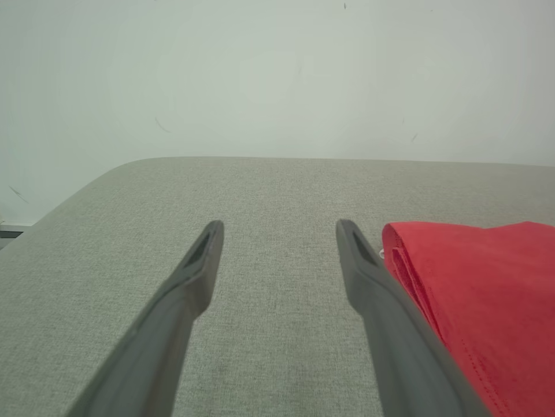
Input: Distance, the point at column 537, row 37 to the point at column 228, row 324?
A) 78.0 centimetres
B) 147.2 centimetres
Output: A
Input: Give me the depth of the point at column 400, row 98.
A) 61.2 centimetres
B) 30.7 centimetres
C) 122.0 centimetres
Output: A
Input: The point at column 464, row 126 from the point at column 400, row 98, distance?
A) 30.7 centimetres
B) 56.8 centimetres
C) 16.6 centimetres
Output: C
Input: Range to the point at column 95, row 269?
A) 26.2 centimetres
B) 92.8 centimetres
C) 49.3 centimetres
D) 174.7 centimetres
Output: A
